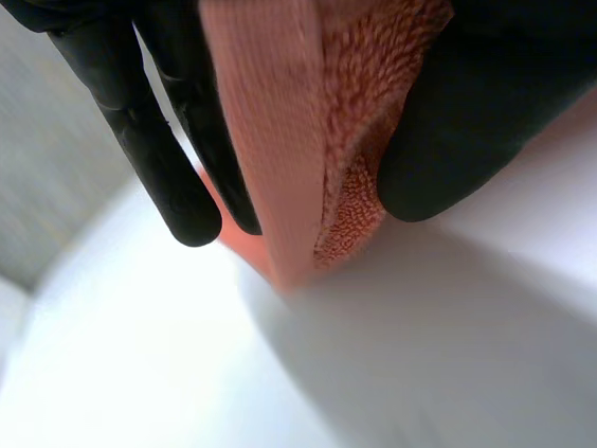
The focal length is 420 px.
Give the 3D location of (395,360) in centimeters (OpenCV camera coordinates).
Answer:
(3.3, 4.7, 13.9)

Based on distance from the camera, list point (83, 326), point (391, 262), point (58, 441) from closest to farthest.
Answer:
1. point (391, 262)
2. point (58, 441)
3. point (83, 326)

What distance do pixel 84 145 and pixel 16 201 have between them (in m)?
0.12

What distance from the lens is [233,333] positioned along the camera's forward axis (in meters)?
0.21

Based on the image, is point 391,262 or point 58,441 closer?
point 391,262

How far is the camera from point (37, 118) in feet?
1.77

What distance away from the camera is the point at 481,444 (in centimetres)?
10.8

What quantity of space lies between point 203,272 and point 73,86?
41.7 centimetres

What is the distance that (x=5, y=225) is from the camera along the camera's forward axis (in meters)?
0.56

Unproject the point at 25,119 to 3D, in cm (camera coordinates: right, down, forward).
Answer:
(-34.7, -13.3, 53.6)

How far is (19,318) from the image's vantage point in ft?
1.68

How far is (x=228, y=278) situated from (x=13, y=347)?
360 mm

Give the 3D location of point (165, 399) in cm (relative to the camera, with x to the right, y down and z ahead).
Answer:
(-6.8, 9.0, 20.9)

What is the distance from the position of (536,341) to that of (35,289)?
64.0 centimetres

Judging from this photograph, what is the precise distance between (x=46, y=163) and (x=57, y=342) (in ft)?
0.96

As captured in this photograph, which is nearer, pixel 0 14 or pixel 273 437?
pixel 273 437

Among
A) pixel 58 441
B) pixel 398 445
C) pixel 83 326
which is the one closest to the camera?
pixel 398 445

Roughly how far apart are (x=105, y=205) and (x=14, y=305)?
17.2 centimetres

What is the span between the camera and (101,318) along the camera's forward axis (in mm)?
339

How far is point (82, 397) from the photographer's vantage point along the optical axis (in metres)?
0.27

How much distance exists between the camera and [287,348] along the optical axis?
176mm

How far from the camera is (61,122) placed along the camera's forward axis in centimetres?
55.3

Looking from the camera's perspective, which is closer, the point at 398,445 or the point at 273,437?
the point at 398,445
